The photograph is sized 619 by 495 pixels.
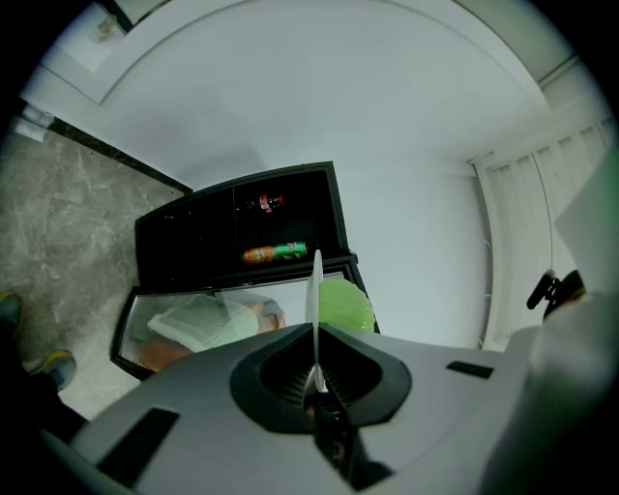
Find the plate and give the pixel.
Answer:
(314,289)

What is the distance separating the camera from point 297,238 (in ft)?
1.991

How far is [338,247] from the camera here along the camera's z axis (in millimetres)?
463

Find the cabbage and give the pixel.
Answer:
[345, 304]

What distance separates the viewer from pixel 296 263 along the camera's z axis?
430mm

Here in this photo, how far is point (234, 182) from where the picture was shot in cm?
47.4

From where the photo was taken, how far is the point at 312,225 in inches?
24.05
